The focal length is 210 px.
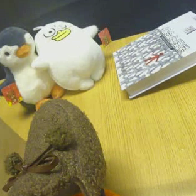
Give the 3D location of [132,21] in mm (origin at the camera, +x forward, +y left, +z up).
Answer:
(713, -127, 327)

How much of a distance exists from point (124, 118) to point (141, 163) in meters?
0.12

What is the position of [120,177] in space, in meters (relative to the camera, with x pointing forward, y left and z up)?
(0.307, -0.036, -0.146)

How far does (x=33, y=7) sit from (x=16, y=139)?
577 millimetres

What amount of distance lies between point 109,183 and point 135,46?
1.210ft

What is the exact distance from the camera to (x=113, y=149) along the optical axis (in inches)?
13.86

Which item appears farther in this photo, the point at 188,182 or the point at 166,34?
the point at 166,34

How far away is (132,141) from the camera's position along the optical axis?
350 millimetres

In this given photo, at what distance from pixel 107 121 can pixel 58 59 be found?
0.19m

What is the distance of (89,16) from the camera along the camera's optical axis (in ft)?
2.28

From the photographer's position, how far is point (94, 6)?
66.7 centimetres

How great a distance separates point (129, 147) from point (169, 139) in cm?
7.2

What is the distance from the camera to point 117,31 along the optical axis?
0.74m

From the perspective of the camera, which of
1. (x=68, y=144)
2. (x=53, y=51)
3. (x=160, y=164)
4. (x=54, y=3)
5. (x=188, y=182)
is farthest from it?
(x=54, y=3)

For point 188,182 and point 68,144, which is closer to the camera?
point 68,144

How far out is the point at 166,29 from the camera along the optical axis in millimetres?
458

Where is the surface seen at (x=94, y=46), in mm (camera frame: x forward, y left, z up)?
(478, 8, 142)

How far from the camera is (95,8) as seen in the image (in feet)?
2.21

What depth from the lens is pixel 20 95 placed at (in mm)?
471

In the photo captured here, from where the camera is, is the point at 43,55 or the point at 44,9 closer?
the point at 43,55

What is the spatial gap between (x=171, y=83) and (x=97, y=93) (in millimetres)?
169

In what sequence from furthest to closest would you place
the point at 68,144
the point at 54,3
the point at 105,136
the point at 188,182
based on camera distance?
the point at 54,3 → the point at 105,136 → the point at 188,182 → the point at 68,144

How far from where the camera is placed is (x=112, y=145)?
1.180 feet
